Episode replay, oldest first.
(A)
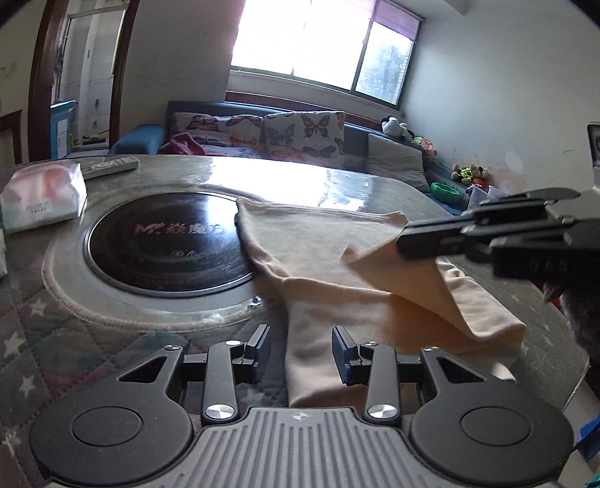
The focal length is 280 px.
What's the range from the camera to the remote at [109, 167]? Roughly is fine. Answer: 373 millimeters
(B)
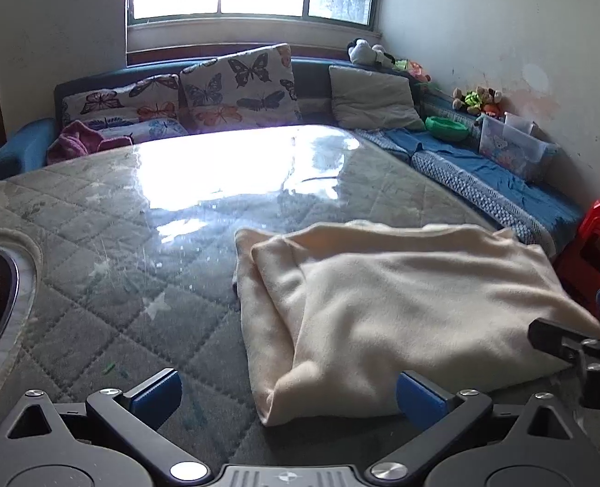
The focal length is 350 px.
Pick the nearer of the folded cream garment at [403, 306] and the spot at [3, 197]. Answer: the folded cream garment at [403, 306]
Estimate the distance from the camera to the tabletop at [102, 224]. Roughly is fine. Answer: 298 millimeters
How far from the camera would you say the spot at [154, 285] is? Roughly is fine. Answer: 230 millimeters
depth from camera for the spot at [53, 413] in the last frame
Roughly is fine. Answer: 63 millimeters
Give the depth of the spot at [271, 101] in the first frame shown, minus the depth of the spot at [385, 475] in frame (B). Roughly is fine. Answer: 2008 millimeters
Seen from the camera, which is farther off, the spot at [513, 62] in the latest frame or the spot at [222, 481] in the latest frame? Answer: the spot at [513, 62] in the latest frame
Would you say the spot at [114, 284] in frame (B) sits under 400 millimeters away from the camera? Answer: yes
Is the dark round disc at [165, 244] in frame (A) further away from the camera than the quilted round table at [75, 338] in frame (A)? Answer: yes
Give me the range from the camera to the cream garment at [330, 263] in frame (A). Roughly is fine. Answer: 297 millimeters
